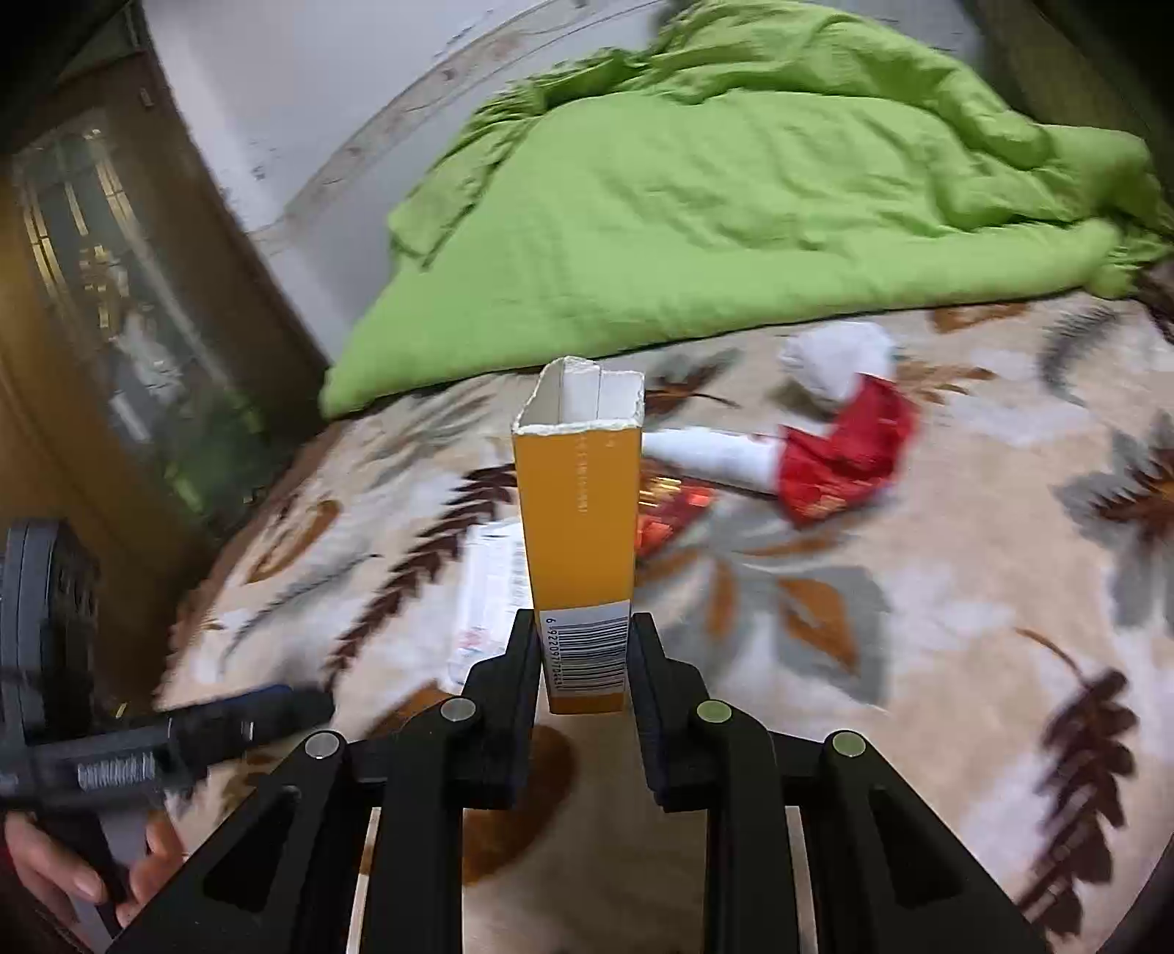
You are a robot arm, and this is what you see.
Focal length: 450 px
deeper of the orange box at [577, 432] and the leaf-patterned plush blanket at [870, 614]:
the leaf-patterned plush blanket
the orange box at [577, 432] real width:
23 mm
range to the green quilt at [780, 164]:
341 mm
